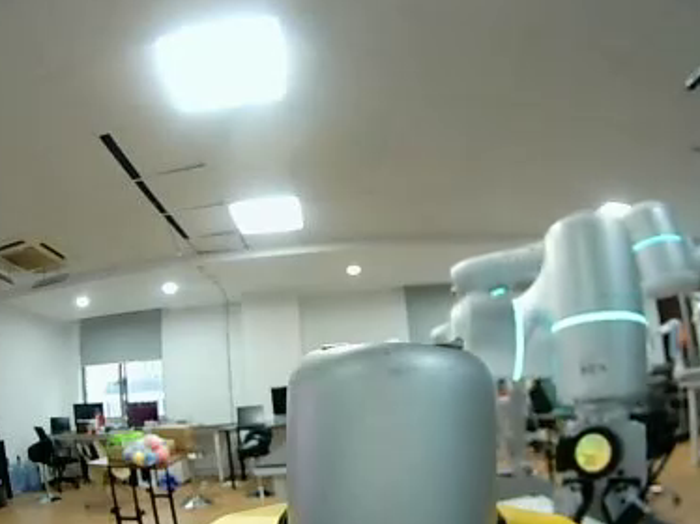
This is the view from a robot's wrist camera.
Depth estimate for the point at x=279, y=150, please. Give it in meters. 2.657
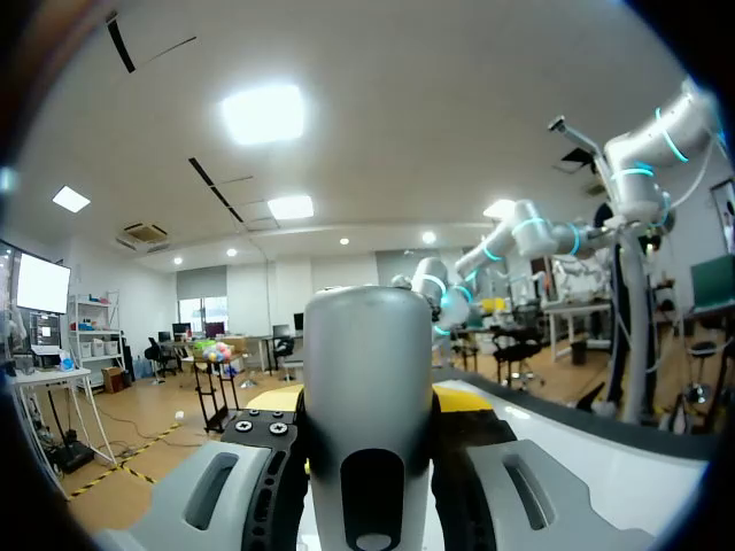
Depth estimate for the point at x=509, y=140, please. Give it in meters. 2.032
